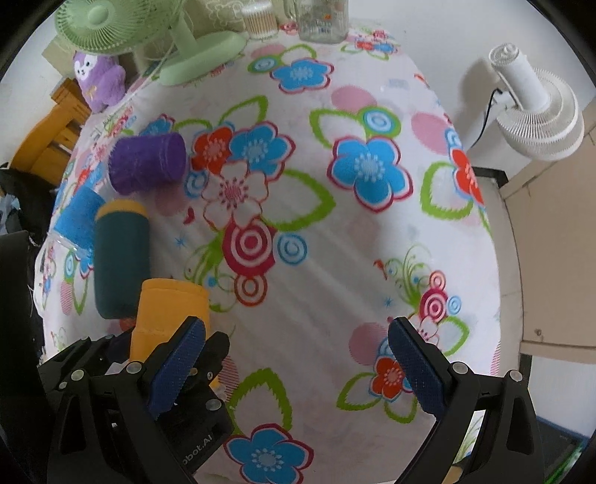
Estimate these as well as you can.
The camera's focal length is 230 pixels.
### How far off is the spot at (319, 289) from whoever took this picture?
Somewhere near 18.2 cm.

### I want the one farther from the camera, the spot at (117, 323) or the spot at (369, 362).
The spot at (117, 323) sits farther back.

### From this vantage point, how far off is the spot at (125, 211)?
The camera is 16.9 cm from the spot at (125, 211).

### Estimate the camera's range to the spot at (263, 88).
Depth: 23.7 cm.

